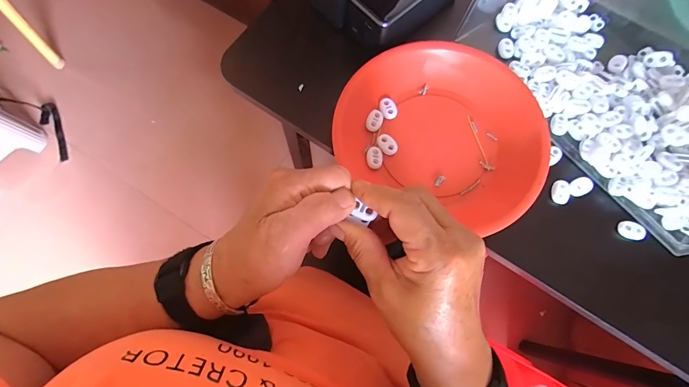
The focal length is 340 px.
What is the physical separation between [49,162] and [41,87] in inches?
11.22

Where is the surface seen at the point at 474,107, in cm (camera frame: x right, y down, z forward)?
(13.1, -8.6, 34.9)

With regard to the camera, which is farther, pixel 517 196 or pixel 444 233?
pixel 517 196

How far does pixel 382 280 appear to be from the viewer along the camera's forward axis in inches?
8.30

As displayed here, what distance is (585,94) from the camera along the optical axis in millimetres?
344

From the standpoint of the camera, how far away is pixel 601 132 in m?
0.335

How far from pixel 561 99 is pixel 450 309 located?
0.269m

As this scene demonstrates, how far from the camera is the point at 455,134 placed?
346 millimetres

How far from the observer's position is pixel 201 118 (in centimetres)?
135.3

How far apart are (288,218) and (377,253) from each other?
62 millimetres

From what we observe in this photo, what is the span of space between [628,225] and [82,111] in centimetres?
152.9

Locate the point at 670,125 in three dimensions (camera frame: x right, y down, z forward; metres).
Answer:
(0.314, -0.065, 0.337)

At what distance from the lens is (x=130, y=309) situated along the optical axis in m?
0.231

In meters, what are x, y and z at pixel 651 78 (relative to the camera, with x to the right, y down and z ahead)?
(0.313, -0.117, 0.358)

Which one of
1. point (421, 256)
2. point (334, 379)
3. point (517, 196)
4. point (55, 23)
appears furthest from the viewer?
point (55, 23)

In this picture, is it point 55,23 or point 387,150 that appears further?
point 55,23

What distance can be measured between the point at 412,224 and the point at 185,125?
1.347 m

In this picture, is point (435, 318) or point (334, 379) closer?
point (435, 318)

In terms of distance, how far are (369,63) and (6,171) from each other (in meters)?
1.327

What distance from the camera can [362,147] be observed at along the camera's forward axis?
334mm

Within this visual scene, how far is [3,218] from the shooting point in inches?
43.60

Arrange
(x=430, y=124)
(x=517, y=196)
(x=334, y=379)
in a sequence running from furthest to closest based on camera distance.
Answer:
(x=430, y=124)
(x=517, y=196)
(x=334, y=379)

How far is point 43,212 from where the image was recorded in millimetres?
1152
